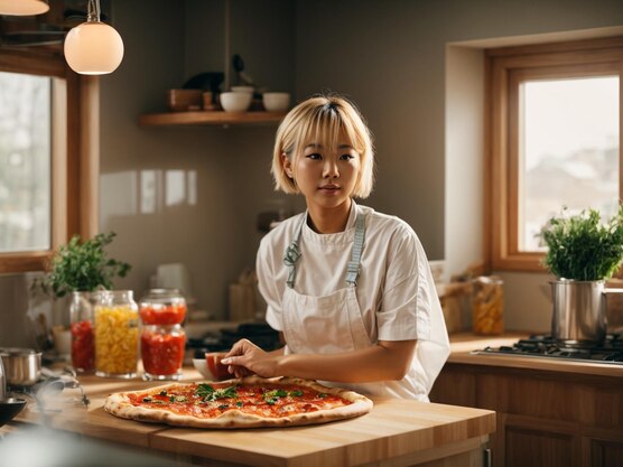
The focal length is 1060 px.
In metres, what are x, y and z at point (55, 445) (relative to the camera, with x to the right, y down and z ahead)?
(-0.35, 0.29, 1.46)

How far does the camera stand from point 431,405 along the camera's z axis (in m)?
2.91

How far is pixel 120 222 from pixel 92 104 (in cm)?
50

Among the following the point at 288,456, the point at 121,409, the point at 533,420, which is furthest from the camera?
the point at 533,420

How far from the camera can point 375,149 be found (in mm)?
4737

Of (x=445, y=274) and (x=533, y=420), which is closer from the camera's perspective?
(x=533, y=420)

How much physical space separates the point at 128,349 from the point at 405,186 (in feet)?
5.02

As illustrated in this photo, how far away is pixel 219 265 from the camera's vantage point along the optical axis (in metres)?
4.90

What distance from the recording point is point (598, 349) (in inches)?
154

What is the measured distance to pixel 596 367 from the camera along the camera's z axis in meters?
3.60

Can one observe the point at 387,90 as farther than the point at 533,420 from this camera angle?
Yes

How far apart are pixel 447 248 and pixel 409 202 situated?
0.88ft

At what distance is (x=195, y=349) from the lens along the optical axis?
407 centimetres

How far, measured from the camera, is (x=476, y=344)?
13.8 ft

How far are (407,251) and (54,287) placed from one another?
1.58m

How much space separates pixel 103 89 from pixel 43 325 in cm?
99

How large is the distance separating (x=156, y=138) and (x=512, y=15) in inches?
62.5

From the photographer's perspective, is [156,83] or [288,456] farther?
[156,83]

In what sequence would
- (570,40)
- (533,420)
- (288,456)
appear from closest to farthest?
(288,456) → (533,420) → (570,40)

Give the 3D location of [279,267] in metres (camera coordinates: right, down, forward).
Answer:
(-0.10, 0.11, 3.34)

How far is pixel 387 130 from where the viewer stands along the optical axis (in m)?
4.69

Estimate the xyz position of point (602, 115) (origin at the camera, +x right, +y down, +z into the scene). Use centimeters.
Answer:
(123, -50, 447)

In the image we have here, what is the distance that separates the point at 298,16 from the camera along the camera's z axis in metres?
4.95
